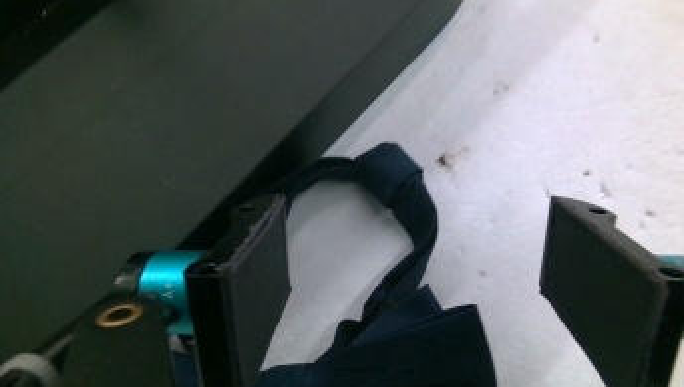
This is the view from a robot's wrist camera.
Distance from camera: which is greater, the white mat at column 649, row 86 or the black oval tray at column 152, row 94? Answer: the black oval tray
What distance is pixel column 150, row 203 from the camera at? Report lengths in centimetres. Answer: 17.1 centimetres
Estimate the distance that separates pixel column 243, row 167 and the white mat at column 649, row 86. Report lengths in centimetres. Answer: 16.4 centimetres
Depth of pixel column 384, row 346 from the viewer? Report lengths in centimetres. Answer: 11.4 centimetres
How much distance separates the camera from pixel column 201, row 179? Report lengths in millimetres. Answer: 172 millimetres
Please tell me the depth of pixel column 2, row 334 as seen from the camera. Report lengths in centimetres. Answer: 15.9 centimetres
